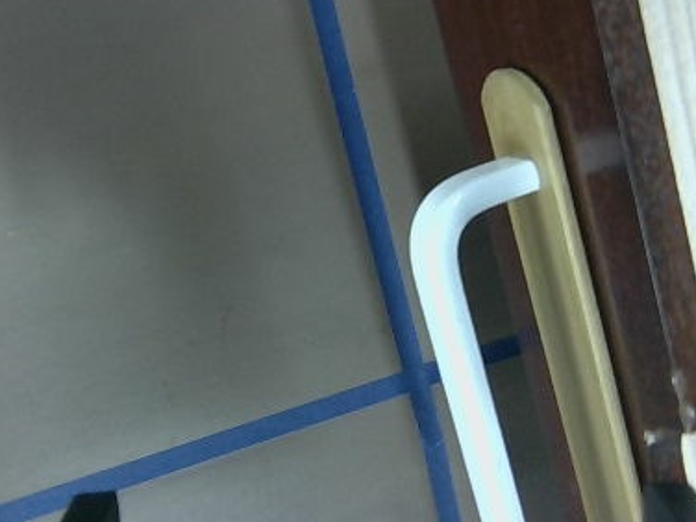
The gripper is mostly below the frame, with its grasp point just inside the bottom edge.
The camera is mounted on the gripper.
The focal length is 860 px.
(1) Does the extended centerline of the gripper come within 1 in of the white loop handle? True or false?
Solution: False.
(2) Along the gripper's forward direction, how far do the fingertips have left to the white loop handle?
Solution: 2.0 in.
